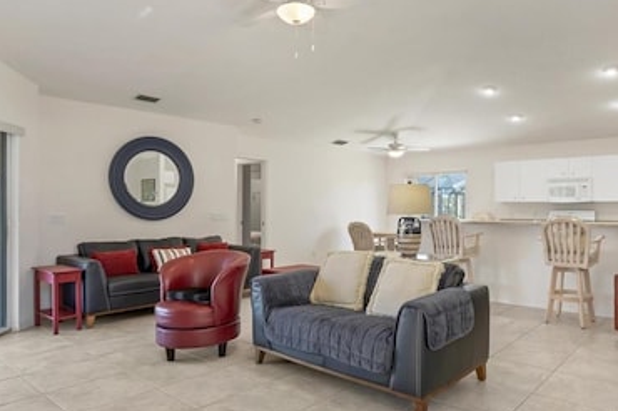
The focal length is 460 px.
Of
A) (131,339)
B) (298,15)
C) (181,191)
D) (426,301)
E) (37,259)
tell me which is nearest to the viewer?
(426,301)

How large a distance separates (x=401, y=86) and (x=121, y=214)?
150 inches

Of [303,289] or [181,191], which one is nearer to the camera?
[303,289]

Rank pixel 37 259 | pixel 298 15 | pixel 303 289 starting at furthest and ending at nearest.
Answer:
pixel 37 259
pixel 303 289
pixel 298 15

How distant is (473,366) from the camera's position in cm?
286

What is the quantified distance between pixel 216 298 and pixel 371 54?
291 centimetres

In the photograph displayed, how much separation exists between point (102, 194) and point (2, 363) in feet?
7.65

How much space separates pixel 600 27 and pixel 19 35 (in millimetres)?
5021

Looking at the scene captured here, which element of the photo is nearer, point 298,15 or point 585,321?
point 298,15

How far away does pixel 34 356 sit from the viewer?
13.0ft

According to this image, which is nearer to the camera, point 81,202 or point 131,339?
point 131,339

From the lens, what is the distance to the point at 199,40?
14.5 feet

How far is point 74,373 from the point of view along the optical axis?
11.5 ft

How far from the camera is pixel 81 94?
5.37 meters

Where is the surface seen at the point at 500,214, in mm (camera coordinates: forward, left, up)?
(7958, -3527, -173)

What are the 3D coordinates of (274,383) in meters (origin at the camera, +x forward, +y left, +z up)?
(3.15, 0.21, -1.22)

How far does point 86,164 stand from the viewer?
564 centimetres

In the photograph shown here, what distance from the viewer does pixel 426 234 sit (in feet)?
19.1

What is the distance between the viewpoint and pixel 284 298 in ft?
11.6

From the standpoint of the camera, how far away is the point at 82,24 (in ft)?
13.2

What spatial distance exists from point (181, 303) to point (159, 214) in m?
2.57

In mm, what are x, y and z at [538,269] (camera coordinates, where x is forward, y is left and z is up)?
(5172, -2785, -779)

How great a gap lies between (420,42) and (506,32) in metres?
0.83
